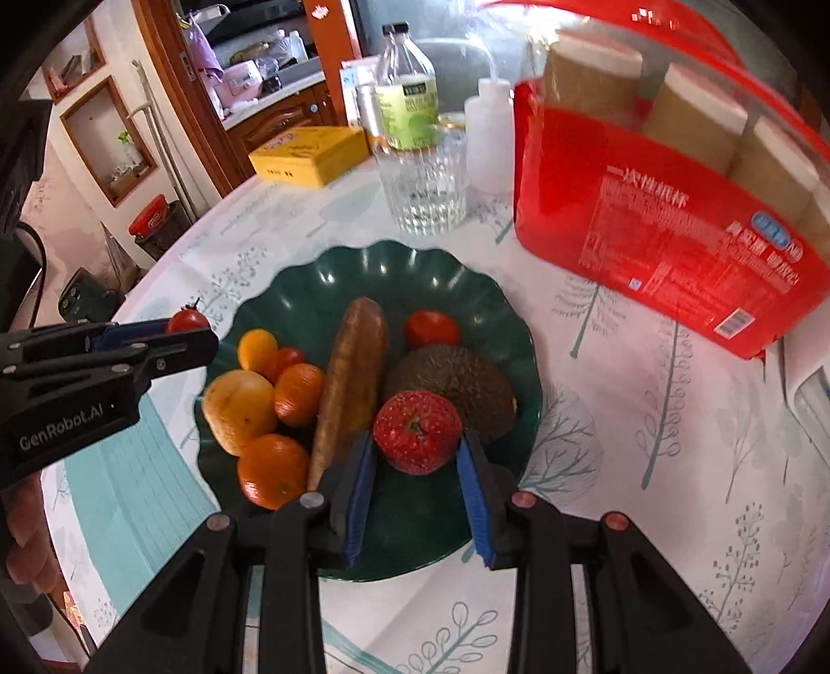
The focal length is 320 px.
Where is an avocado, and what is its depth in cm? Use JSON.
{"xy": [454, 373], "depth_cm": 14.9}
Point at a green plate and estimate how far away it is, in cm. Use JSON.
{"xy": [416, 522], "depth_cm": 15.9}
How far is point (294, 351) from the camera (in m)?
0.207
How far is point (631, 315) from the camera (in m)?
0.217
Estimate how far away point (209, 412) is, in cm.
16.3
